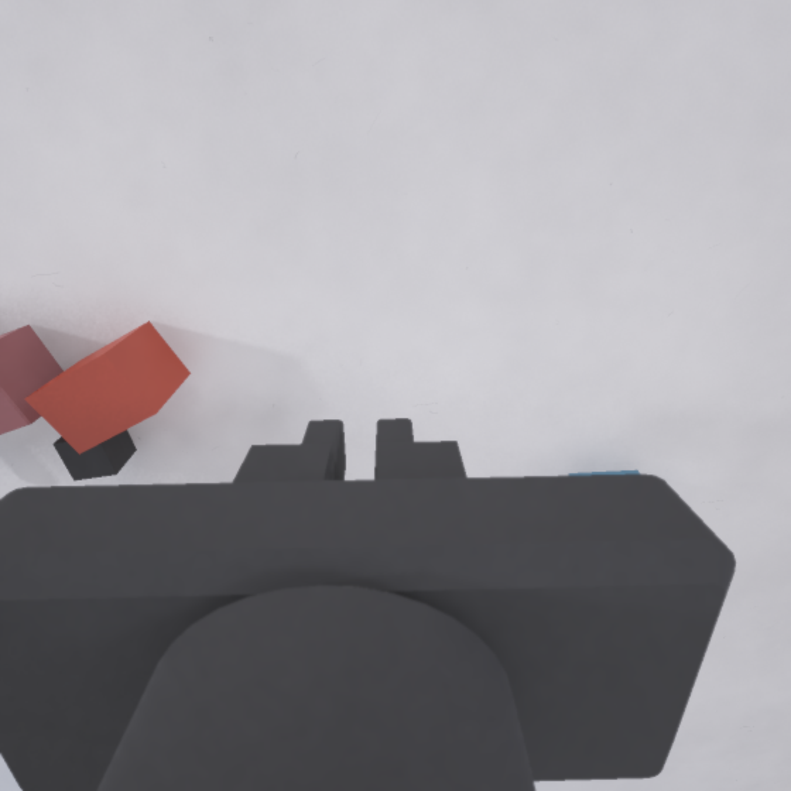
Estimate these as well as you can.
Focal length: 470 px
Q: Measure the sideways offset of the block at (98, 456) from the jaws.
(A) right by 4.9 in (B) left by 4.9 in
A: (B) left by 4.9 in
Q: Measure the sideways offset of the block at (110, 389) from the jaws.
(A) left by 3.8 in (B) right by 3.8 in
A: (A) left by 3.8 in
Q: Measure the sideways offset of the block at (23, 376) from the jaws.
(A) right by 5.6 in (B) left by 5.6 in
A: (B) left by 5.6 in
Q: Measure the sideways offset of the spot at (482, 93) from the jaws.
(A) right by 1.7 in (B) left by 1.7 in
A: (A) right by 1.7 in
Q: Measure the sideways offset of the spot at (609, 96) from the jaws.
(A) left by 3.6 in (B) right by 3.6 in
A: (B) right by 3.6 in
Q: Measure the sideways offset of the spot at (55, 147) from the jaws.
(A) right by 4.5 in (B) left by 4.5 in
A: (B) left by 4.5 in
